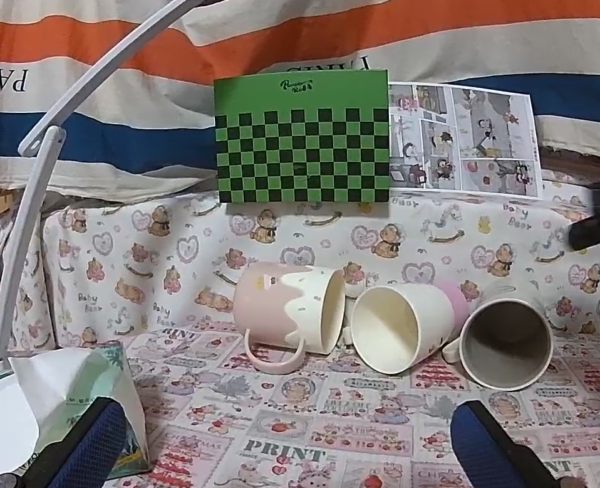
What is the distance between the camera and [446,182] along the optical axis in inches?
18.28

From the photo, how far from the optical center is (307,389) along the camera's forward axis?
30.2cm

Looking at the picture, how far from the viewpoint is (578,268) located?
0.37m

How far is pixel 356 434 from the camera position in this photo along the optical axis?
0.796 feet

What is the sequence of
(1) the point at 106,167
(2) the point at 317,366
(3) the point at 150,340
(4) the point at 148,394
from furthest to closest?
(1) the point at 106,167
(3) the point at 150,340
(2) the point at 317,366
(4) the point at 148,394

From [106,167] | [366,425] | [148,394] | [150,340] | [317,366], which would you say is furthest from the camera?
[106,167]

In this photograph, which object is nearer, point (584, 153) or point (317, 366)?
point (317, 366)

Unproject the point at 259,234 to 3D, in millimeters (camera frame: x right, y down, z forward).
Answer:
(-44, -10, 419)

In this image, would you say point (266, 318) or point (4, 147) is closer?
point (266, 318)

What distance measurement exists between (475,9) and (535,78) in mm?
127

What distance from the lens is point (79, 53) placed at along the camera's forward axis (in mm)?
399

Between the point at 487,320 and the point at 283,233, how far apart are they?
23.2 cm

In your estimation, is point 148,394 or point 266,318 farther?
point 266,318

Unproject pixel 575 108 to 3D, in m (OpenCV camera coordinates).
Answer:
(0.373, -0.195, 0.402)

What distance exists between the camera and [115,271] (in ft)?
1.51

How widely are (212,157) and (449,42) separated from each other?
359 mm

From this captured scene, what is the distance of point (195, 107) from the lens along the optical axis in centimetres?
44.8

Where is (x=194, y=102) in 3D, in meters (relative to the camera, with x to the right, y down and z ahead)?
(-0.128, -0.178, 0.445)

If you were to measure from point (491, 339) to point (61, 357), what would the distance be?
376 mm

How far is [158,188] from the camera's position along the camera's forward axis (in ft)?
1.49

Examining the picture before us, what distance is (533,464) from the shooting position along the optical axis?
0.212ft

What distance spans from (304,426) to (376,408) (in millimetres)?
60

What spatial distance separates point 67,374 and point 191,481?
98mm
